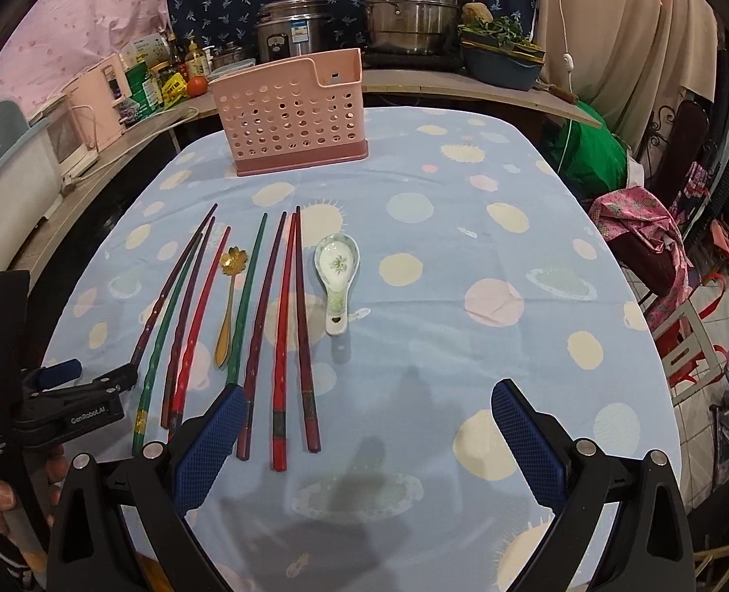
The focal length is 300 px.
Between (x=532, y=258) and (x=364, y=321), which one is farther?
(x=532, y=258)

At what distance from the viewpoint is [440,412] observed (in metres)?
0.174

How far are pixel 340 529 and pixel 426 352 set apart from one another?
128 millimetres

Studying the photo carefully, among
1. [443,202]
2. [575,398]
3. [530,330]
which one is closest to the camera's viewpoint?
[575,398]

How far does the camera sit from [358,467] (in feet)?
0.515

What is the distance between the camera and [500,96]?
520 millimetres

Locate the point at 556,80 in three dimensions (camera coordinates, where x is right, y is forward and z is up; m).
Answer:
(0.690, 0.714, 0.791)

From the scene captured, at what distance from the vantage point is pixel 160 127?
0.469 meters

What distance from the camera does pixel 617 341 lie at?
0.186 m

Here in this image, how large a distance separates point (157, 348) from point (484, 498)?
272 millimetres

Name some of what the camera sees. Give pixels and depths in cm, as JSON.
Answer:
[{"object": "holder", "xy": [292, 121], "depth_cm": 31.5}, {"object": "chopsticks", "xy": [257, 329], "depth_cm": 21.7}]

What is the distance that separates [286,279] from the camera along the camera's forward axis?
0.811 ft

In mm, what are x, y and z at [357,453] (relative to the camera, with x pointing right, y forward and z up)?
(-5, 162, -94)

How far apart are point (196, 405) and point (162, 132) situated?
2.313 feet

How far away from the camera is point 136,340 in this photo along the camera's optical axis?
0.723 ft

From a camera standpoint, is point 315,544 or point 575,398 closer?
point 315,544

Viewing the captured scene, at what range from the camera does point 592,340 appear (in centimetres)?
18.9

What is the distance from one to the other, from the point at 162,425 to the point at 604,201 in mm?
1063
